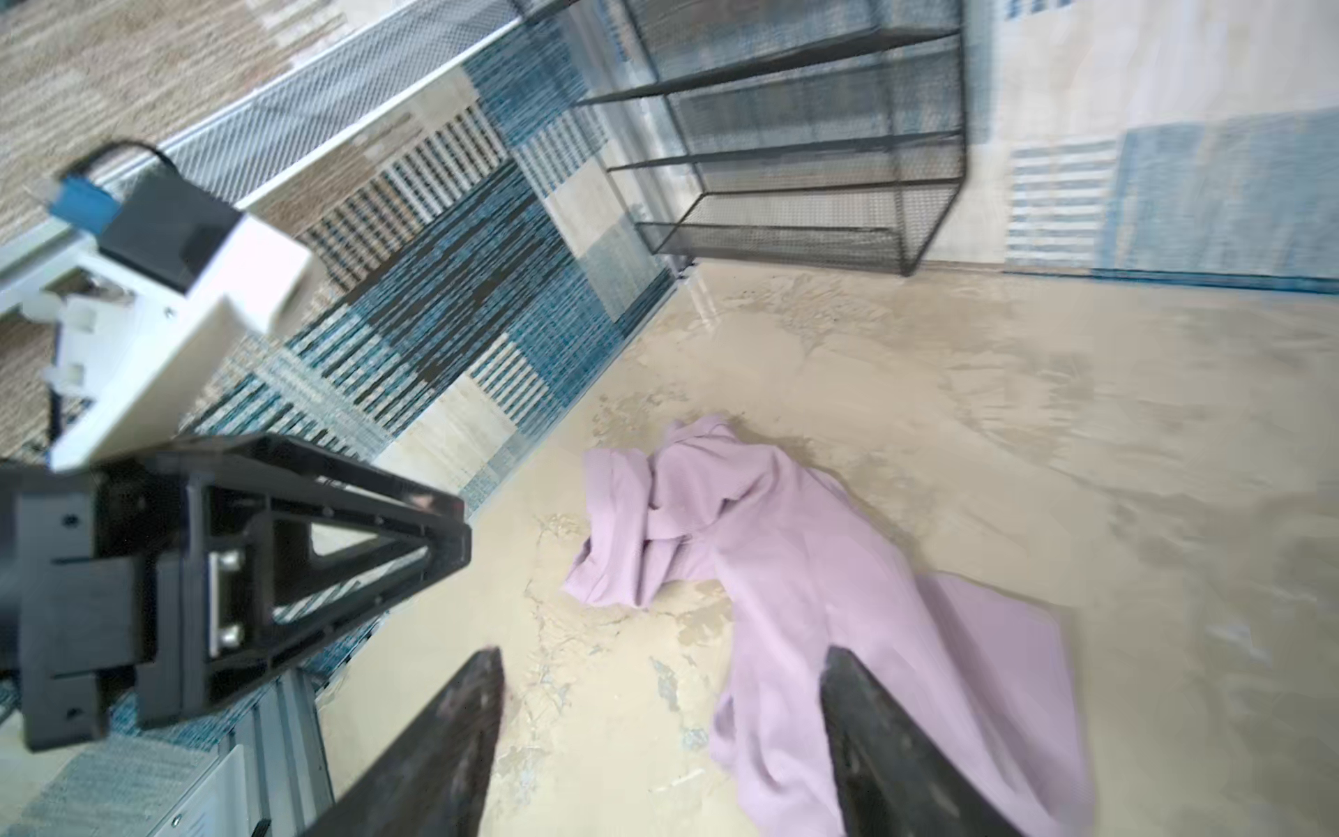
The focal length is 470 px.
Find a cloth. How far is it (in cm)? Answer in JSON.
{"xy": [708, 510], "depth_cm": 37.1}
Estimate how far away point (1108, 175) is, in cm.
36.9
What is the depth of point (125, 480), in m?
0.13
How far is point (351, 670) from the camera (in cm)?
50.0
